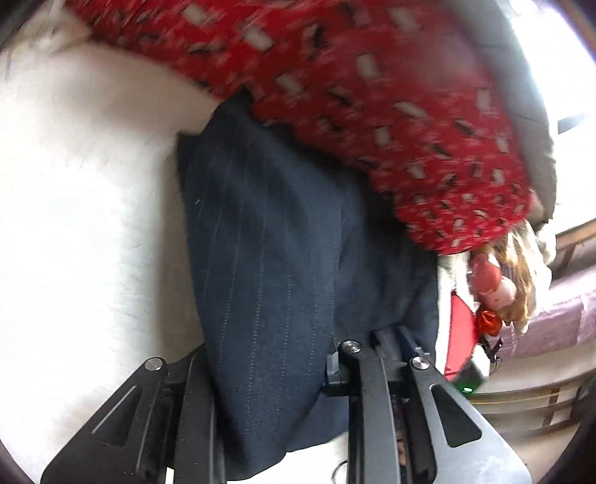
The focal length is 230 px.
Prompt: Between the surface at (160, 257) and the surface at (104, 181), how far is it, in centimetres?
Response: approximately 8.1 centimeters

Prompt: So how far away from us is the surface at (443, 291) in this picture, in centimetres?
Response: approximately 48.0 centimeters

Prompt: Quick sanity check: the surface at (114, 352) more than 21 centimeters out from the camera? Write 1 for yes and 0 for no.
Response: 0

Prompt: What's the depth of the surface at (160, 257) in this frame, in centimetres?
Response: approximately 15.7 centimeters

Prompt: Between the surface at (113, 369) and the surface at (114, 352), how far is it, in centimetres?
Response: approximately 1.4 centimeters

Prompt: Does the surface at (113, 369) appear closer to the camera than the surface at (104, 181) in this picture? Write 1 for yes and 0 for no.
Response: 1

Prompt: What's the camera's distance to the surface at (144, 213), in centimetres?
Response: approximately 15.4 centimeters

